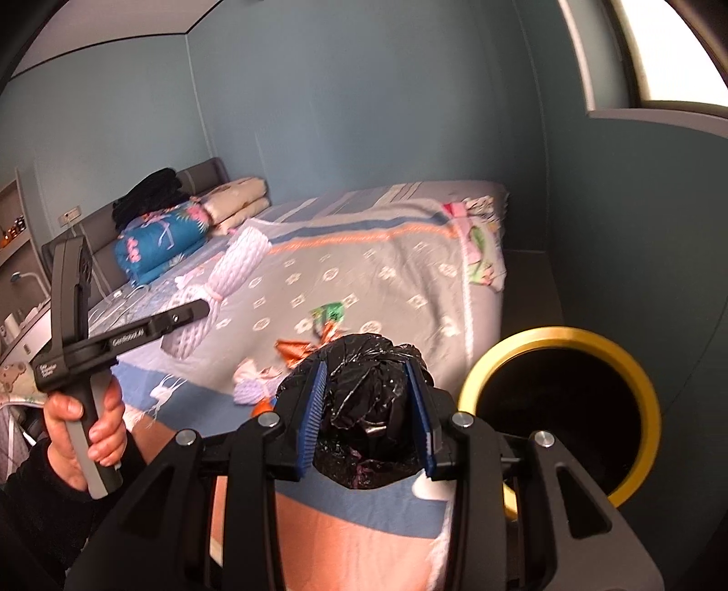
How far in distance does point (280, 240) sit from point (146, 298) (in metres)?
0.839

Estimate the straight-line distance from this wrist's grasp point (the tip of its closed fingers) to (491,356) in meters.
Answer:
0.266

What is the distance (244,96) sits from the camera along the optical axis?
174.2 cm

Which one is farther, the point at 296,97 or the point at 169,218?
the point at 296,97

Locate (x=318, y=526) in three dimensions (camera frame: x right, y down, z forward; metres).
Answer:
(-0.056, 0.274, 0.243)

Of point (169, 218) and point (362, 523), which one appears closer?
point (362, 523)

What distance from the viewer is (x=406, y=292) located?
24.50 inches

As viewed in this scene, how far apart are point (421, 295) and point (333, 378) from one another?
505 millimetres

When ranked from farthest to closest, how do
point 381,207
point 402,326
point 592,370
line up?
point 381,207 > point 402,326 > point 592,370

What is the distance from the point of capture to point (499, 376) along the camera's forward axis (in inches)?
13.29

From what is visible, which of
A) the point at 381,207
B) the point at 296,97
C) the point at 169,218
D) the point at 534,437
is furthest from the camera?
the point at 296,97

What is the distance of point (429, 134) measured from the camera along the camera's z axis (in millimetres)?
1474

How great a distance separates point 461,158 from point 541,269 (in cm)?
81.4

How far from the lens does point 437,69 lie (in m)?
1.197

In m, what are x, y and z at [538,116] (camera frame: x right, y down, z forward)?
(0.972, -1.008, 1.114)

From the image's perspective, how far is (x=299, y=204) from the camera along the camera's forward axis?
195.9 centimetres

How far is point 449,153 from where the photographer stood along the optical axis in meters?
1.491

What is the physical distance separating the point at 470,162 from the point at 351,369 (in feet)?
5.602

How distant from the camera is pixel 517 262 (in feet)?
4.969

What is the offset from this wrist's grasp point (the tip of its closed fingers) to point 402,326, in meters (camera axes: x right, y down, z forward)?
(0.070, 0.026, 0.414)

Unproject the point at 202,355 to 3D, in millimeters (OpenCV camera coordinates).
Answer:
(-412, 154, 609)

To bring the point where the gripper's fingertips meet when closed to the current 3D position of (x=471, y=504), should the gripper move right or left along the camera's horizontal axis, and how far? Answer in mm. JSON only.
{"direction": "right", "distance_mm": 22}

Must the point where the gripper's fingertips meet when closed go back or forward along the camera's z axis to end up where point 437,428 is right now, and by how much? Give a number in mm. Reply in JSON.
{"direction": "back", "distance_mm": 54}

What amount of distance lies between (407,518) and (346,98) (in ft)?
6.620

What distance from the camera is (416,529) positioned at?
0.747 feet

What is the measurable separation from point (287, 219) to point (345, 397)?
165.1 cm

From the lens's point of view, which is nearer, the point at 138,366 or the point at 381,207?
the point at 138,366
